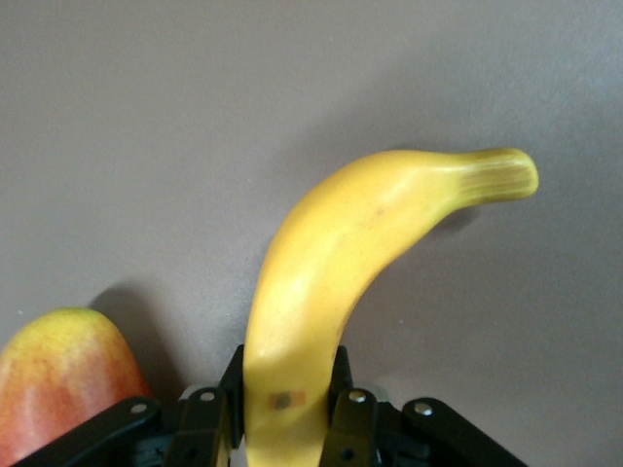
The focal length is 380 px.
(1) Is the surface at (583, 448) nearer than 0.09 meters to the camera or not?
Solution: no
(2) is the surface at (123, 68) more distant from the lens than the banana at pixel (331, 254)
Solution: yes
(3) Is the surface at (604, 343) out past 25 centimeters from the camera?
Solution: no
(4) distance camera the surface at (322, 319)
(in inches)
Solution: 4.8 inches
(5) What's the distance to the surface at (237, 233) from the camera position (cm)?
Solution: 16.9 centimeters
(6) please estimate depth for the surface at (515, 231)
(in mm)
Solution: 150 millimeters
